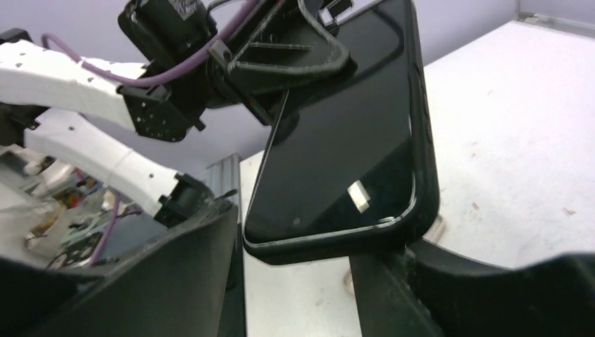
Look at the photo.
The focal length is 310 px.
<question>Determine the left-right offset of the black phone case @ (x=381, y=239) from the fingertips. Measure in inches.</question>
<answer>Looks like 1.0 in to the right.</answer>
